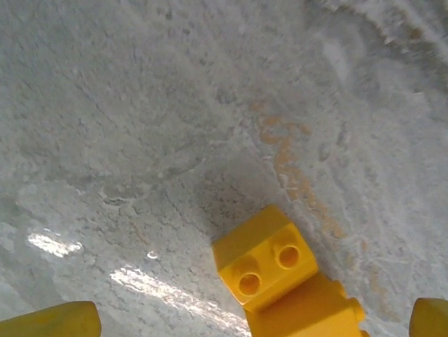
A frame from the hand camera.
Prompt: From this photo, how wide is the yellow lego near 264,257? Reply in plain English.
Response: In reality, the yellow lego near 264,257 is 1.2 in wide.

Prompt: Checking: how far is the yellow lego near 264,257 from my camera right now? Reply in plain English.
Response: In camera coordinates, the yellow lego near 264,257 has a depth of 4.8 in.

